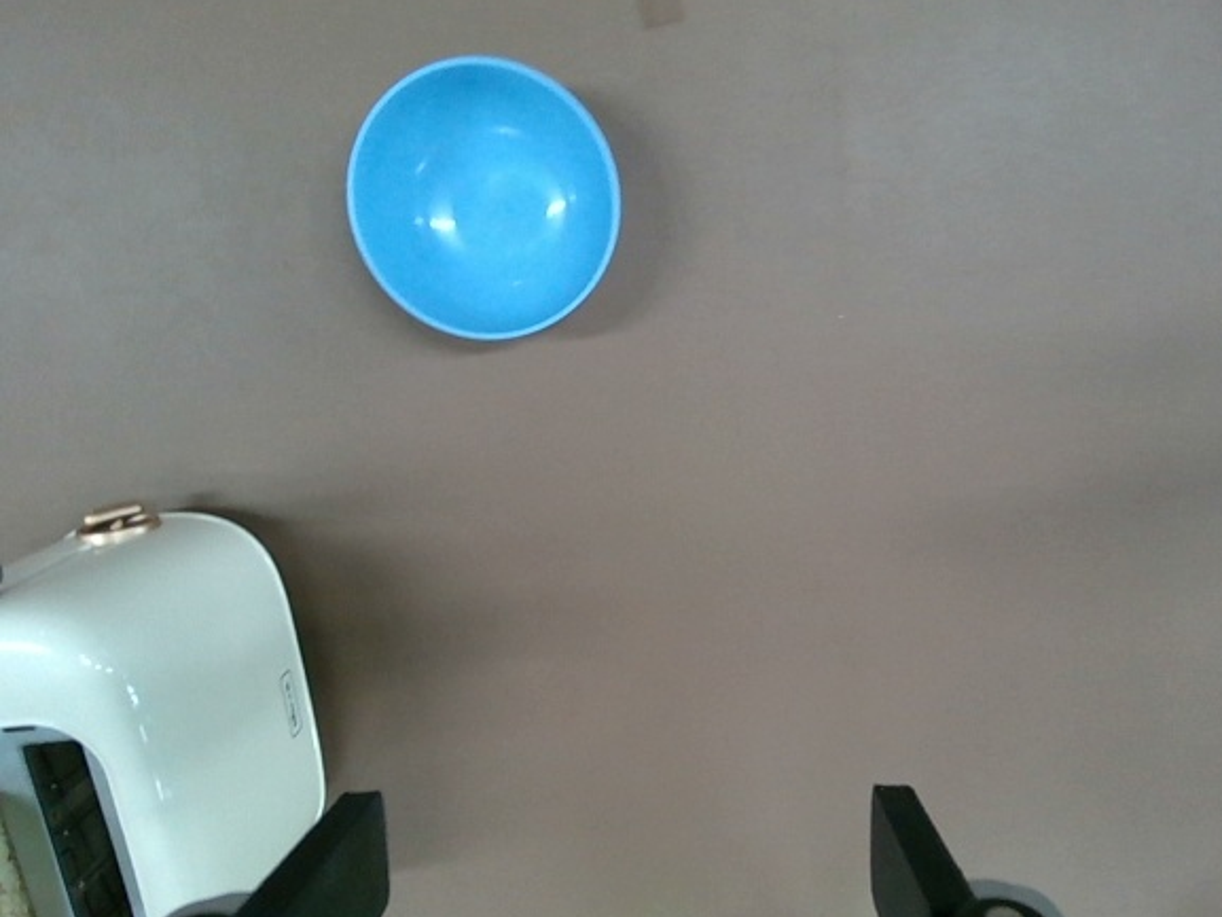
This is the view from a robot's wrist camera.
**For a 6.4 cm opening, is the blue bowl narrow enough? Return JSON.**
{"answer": false}

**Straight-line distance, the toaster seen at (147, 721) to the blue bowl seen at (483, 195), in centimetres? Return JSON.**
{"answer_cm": 30.2}

